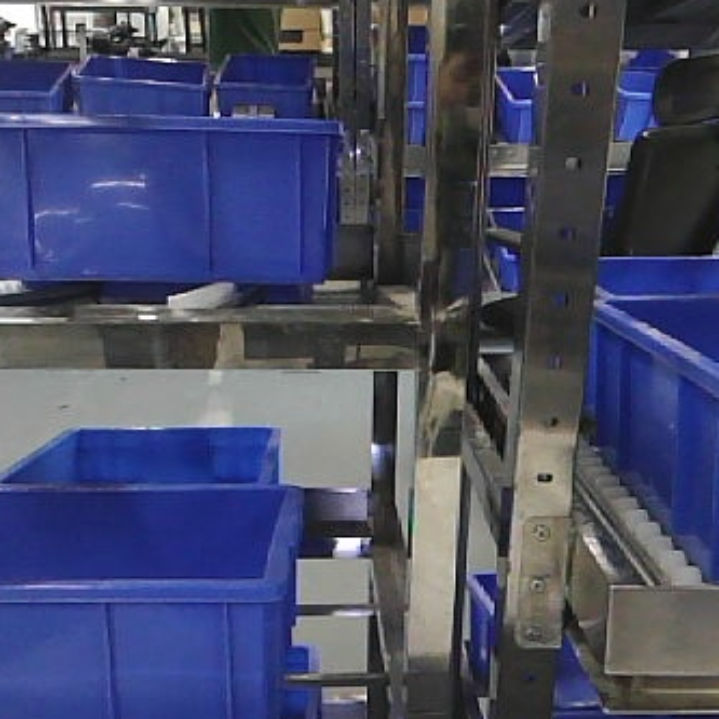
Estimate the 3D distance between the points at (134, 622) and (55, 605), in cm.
6.7
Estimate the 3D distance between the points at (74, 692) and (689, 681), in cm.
50.2
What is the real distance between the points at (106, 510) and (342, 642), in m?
1.170
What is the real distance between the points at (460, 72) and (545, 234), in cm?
13.2
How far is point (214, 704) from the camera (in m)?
0.905
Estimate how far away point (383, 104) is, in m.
1.386
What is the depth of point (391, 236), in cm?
144.8
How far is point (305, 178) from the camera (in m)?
1.147
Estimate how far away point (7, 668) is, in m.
0.893
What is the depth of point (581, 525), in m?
0.877
